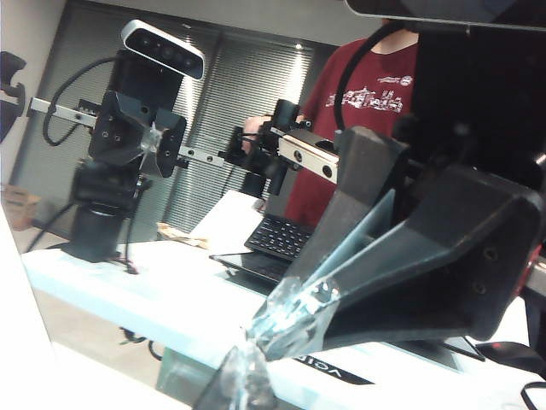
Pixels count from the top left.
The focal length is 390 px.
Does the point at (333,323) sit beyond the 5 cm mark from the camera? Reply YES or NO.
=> YES
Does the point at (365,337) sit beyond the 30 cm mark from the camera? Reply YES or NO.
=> NO
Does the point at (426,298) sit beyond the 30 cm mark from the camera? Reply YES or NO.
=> NO
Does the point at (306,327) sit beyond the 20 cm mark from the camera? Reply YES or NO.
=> NO
